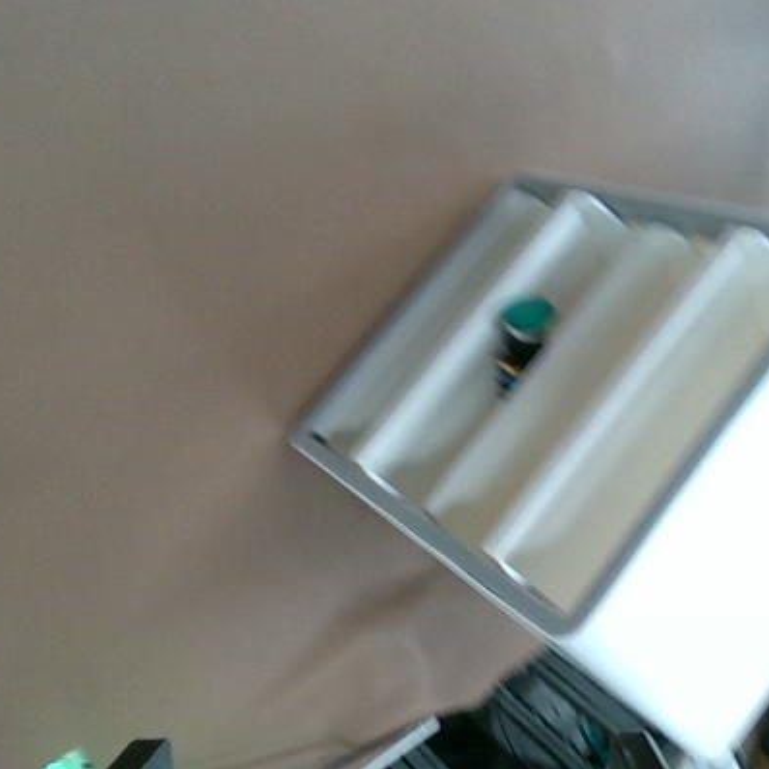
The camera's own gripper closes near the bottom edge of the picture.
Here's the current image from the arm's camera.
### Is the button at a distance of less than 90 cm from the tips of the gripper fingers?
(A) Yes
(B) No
(A)

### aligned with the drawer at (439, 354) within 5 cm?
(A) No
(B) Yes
(A)

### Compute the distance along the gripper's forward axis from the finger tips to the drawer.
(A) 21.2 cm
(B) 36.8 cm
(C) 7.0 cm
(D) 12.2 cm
(B)

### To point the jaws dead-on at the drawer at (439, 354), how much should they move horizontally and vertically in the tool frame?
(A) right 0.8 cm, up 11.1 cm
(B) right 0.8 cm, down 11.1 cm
(A)

